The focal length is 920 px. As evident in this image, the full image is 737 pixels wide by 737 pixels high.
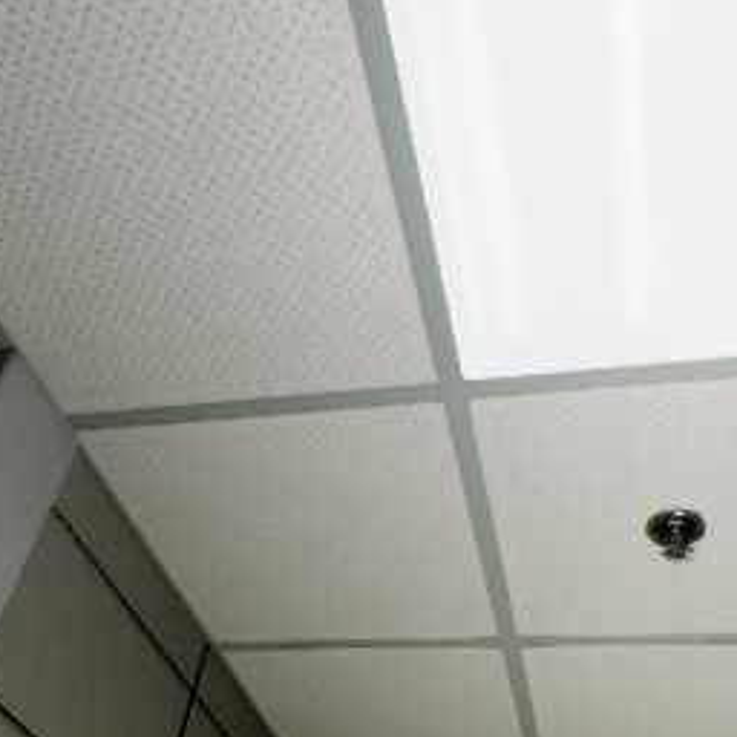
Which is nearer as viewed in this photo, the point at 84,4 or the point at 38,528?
the point at 84,4

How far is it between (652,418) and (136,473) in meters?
1.30

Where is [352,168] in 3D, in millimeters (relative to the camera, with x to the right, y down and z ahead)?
(-26, -334, 1786)

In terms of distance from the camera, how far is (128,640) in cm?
249

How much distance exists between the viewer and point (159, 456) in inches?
93.2

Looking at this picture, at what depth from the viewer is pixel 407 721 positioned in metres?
3.09

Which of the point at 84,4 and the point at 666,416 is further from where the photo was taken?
the point at 666,416

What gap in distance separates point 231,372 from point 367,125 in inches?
26.3

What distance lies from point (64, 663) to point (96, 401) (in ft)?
2.13

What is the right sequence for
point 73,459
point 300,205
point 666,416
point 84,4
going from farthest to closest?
point 73,459, point 666,416, point 300,205, point 84,4

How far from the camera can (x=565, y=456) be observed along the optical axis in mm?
2151

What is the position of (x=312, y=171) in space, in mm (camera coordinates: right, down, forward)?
(-100, -332, 1802)

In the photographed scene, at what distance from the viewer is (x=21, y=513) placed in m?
2.10

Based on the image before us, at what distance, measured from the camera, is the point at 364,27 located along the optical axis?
5.40 feet

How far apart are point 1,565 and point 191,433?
1.78 feet

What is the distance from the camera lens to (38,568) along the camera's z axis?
2.17 metres

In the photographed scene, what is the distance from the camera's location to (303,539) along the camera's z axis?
2.50 m

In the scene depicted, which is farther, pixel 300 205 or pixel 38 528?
pixel 38 528

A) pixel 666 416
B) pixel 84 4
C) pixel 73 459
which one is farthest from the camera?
pixel 73 459

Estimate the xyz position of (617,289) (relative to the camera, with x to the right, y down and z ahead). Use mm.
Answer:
(482, -135, 1853)

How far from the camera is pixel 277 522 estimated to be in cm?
247

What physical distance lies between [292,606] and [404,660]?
424mm

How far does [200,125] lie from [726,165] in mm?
914
